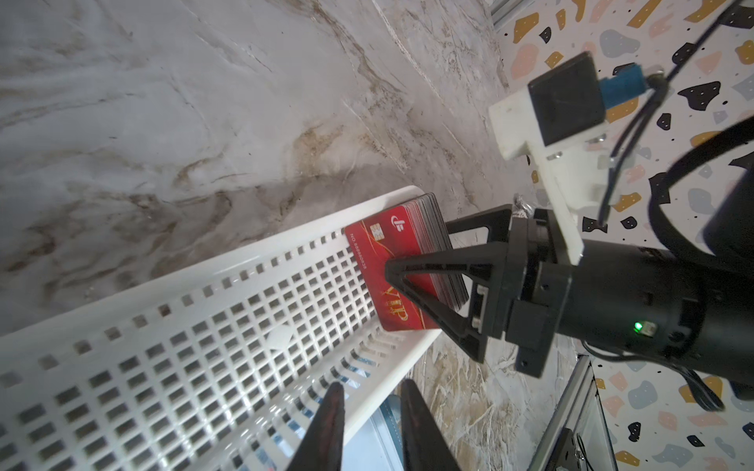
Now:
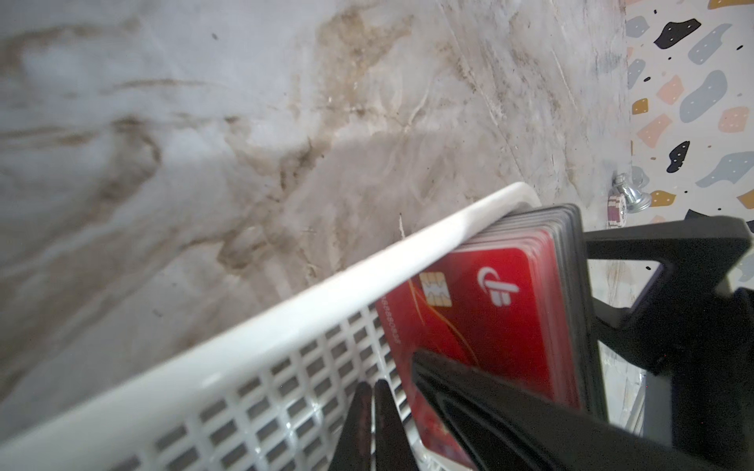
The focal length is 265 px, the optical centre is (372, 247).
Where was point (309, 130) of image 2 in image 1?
[292, 188]
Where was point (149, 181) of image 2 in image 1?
[228, 214]
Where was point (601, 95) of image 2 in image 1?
[492, 144]
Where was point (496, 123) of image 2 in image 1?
[403, 172]
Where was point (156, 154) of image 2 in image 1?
[230, 203]
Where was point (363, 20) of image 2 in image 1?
[315, 133]
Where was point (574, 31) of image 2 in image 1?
[460, 109]
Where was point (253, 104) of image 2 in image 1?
[266, 179]
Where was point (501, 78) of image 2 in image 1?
[404, 146]
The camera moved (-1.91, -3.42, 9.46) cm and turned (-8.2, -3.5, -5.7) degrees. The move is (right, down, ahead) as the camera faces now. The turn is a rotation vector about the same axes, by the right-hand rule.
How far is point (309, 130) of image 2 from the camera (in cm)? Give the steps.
Same point in image 1: (292, 188)
Lens distortion: small, but non-square pixels can throw off triangulation
Estimated depth ≈ 9.0 cm
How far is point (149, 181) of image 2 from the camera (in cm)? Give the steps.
Same point in image 1: (228, 214)
Lens distortion: small
Without the rotation = (228, 214) rotated by (8.2, 3.5, 5.7) degrees = (250, 163)
Disparity in x = 250 − 149 = 101 px
Pixels from centre = 250 − 372 = -122 px
Depth = (focal length × move right − pixels from centre × move ahead) / disparity = (265 × (-1.91) − (-122) × 9.46) / 101 = (-506.15 − (-1154.12)) / 101 = 647.97 / 101 = 6.4 cm
